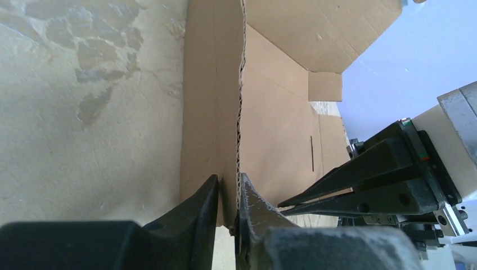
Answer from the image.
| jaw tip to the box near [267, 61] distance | 24 centimeters |
